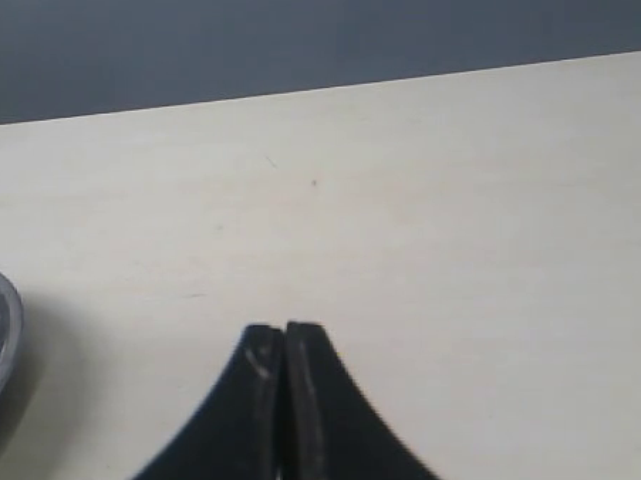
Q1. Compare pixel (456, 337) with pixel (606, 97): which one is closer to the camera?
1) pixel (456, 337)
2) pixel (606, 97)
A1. 1) pixel (456, 337)

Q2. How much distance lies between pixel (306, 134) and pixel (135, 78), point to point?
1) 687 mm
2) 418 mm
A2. 2) 418 mm

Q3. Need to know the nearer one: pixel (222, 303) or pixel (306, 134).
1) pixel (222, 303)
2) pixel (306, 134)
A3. 1) pixel (222, 303)

